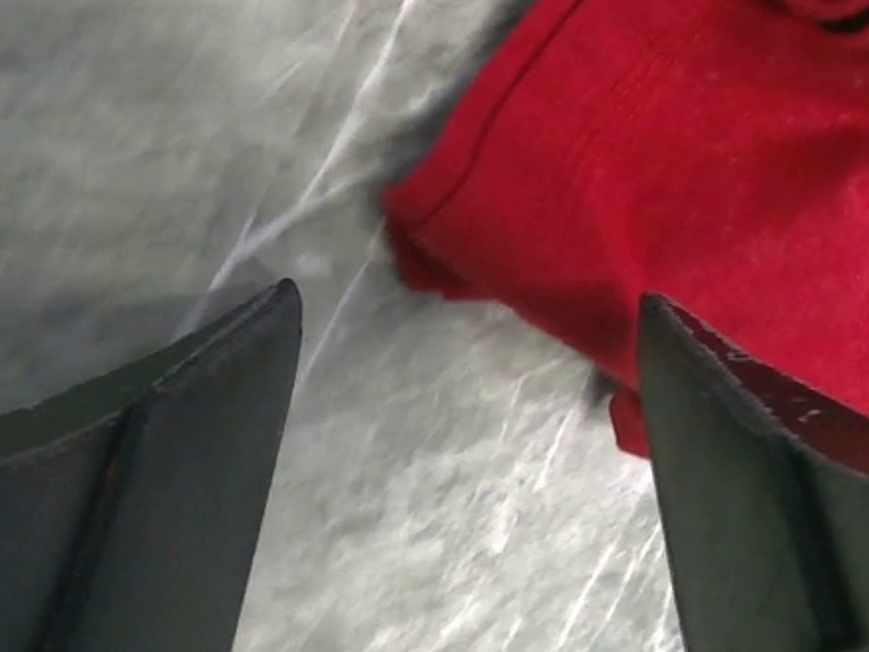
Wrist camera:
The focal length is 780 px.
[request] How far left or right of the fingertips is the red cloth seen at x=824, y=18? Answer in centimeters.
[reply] 6.7 cm right
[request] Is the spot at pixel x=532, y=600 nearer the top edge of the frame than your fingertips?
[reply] No
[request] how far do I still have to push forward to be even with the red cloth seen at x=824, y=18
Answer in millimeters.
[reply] Roughly 41 mm
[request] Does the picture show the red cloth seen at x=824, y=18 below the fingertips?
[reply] No
